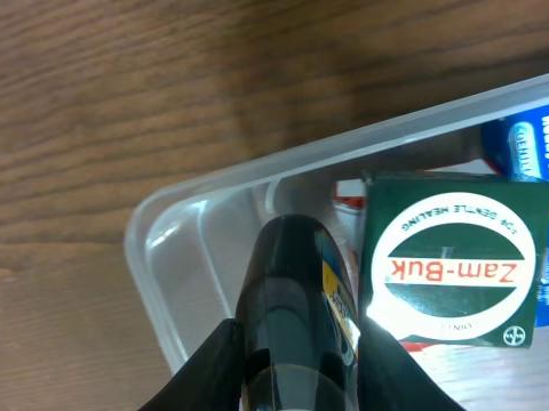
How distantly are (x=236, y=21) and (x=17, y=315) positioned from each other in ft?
0.790

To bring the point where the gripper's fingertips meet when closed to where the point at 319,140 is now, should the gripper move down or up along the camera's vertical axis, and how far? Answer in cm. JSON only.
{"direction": "up", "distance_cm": 6.7}

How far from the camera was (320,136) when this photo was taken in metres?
0.189

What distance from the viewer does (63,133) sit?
0.215 metres

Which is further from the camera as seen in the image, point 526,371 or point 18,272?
point 18,272

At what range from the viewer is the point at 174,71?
0.194 meters

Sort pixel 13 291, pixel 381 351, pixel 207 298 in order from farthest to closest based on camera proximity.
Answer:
pixel 13 291 > pixel 207 298 > pixel 381 351

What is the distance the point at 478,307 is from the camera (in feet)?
0.421

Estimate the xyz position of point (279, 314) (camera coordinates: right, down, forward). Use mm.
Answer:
(1, 26, 88)

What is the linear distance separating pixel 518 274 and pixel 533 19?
0.116 m

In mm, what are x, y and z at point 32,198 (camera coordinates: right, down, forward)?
(-147, -5, 231)

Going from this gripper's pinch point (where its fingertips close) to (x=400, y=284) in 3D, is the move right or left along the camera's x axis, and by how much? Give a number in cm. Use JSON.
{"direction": "right", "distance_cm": 4.2}

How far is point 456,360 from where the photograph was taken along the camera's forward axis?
21.0cm

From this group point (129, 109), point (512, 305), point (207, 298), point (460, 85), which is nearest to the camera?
point (512, 305)

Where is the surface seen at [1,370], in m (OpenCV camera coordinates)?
(-0.199, 0.121, 0.277)

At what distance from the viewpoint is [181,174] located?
209 mm

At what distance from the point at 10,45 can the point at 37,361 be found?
20.9 centimetres

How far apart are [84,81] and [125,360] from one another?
179 millimetres

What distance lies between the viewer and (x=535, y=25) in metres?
0.158

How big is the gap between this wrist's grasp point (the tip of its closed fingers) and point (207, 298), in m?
0.142

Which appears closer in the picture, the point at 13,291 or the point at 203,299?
the point at 203,299

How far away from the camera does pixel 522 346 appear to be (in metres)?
0.131

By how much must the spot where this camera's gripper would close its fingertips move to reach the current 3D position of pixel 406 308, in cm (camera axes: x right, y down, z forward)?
(4.5, 0.4, 3.7)

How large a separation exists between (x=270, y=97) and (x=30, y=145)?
0.145m

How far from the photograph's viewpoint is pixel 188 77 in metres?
0.193

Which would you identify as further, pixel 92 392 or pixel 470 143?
pixel 92 392

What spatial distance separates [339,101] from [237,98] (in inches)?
2.04
